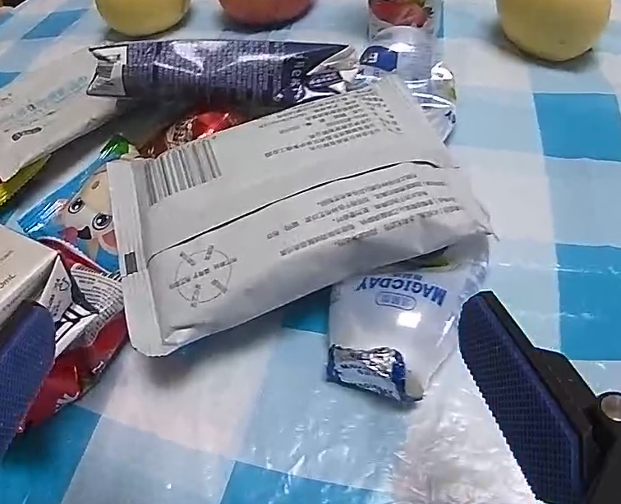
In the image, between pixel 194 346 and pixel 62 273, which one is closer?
pixel 62 273

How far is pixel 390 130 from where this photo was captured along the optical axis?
0.661ft

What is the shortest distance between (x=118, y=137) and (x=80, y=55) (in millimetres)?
105

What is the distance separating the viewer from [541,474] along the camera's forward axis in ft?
0.257

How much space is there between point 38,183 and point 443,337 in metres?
0.235

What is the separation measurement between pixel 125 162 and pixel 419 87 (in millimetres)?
156

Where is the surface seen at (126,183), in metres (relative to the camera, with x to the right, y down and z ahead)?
(-0.079, -0.028, 0.206)

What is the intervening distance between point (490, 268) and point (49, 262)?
168 millimetres

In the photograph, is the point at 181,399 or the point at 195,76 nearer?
the point at 181,399

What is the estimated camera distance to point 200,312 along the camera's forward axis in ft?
0.542

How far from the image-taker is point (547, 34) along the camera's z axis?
10.42 inches

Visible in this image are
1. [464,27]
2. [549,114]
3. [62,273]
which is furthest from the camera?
[464,27]

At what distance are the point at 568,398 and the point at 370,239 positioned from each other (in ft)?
0.331

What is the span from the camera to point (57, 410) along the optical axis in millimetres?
175

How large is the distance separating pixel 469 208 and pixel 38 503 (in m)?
0.198

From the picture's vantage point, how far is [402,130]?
204 mm

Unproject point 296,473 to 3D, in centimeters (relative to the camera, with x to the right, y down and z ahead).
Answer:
(-0.3, 7.7, 16.3)

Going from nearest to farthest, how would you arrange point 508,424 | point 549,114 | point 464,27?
point 508,424
point 549,114
point 464,27

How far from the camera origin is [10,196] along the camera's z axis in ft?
0.845

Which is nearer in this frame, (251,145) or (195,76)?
(251,145)

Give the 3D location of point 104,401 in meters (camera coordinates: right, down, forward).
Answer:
(-0.079, 0.062, 0.183)

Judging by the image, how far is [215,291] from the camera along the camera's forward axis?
0.545 feet

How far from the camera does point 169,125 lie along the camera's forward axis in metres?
0.253
